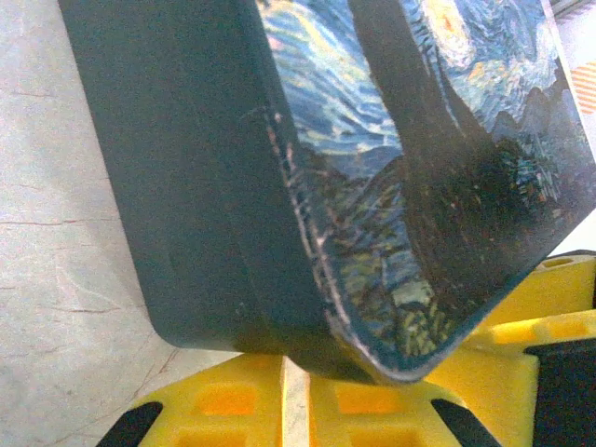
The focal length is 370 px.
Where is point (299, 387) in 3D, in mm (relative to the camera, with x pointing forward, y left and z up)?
(125, -2, -56)

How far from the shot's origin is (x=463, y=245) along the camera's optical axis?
64 mm

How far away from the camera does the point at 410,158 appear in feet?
0.20

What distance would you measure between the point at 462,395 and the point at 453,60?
0.09 m

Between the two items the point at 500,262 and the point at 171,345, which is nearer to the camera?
the point at 500,262

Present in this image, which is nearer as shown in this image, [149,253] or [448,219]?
[448,219]

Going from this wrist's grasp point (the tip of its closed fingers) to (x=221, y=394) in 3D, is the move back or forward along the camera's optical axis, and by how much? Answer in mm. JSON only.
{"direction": "back", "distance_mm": 21}

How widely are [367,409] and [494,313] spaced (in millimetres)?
112

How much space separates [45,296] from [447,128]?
0.319 feet

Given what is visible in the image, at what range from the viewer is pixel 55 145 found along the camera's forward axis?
0.10 m

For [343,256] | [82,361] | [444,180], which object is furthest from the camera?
[82,361]

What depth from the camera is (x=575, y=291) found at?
14.0cm

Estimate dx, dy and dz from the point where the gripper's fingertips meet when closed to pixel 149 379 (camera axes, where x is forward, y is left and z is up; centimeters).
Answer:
(0.3, 3.9, -0.6)

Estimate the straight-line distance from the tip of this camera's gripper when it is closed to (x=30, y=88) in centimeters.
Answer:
9.9

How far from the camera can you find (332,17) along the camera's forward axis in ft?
0.18

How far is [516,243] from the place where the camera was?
0.256 feet

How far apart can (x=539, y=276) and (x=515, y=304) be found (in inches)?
0.59

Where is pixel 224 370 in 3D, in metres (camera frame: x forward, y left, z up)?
(0.075, 0.014, -0.030)

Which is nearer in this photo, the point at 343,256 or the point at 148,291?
the point at 343,256

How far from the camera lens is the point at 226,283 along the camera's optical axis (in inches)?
2.53

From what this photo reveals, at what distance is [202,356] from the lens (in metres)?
0.11

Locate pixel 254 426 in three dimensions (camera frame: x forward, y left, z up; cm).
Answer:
(5.7, 0.6, -3.2)

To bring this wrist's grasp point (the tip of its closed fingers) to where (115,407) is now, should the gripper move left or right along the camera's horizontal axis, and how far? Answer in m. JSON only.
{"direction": "left", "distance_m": 0.045}

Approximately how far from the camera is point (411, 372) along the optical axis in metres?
0.05

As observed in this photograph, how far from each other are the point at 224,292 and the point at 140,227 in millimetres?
36

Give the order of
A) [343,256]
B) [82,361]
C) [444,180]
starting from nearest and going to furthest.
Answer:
1. [343,256]
2. [444,180]
3. [82,361]

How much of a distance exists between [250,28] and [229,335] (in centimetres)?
5.4
